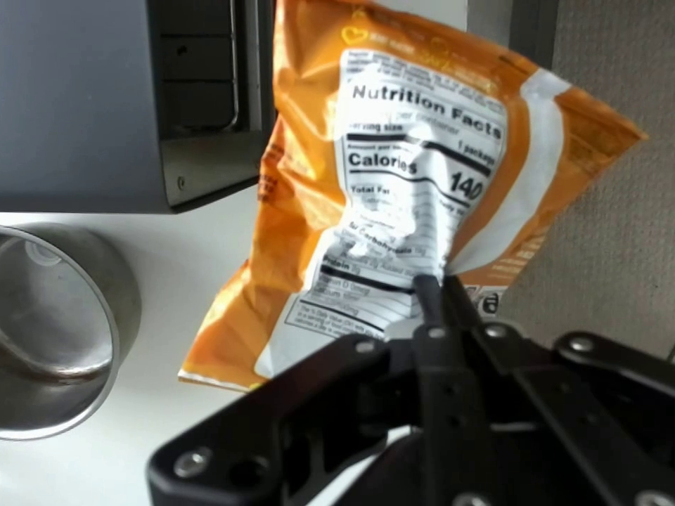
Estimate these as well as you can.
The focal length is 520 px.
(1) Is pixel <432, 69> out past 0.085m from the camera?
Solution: Yes
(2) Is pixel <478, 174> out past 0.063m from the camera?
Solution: Yes
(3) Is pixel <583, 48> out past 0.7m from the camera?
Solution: Yes
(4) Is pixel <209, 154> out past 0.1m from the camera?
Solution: Yes
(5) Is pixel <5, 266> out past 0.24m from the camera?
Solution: Yes
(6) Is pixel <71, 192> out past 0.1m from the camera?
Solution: Yes
